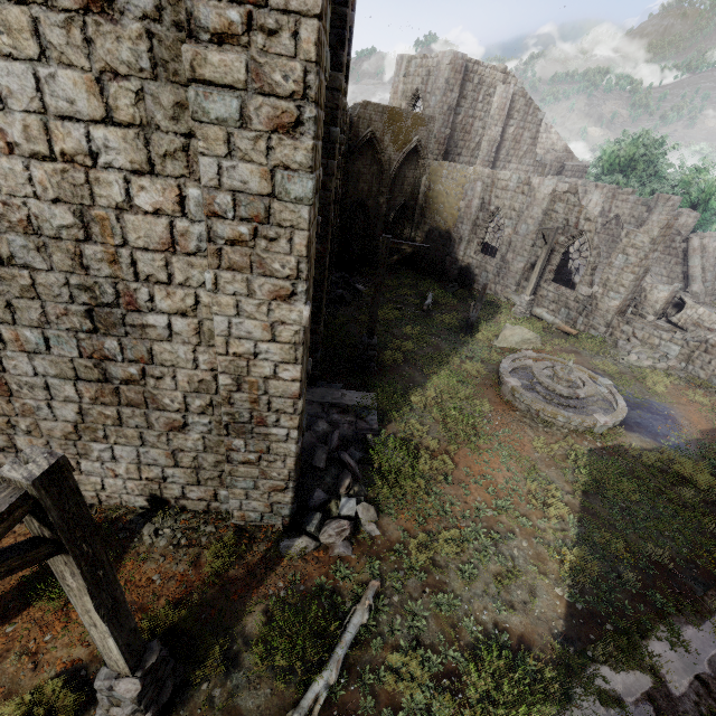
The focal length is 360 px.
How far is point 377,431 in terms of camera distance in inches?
401

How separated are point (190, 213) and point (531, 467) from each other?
9505 millimetres

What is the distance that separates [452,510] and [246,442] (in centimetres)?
498

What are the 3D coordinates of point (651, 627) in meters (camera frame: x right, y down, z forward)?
(5.37, 4.92, 6.55)

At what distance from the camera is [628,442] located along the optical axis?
10.9 meters

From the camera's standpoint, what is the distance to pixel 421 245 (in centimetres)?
1105

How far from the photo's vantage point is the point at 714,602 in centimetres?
698

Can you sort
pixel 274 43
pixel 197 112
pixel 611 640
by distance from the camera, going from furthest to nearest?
pixel 611 640
pixel 197 112
pixel 274 43

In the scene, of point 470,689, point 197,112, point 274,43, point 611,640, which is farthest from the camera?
point 611,640

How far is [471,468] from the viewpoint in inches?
370

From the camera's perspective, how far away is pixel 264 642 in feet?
19.0

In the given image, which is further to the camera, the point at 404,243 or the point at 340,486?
the point at 404,243

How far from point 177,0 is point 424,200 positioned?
83.2ft

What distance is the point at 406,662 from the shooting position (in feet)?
18.7

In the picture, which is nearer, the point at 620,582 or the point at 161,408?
the point at 161,408

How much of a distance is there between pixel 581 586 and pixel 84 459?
10.0 meters

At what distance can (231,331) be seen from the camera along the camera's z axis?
5215 mm

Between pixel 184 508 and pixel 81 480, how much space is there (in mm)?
2066

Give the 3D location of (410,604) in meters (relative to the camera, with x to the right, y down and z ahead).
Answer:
(0.93, 4.43, 6.43)

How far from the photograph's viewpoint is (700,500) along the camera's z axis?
30.3 ft

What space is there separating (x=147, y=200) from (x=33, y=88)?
4.77ft

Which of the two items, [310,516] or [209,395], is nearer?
[209,395]

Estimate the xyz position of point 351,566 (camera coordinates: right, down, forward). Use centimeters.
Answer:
(-12, 405, 695)
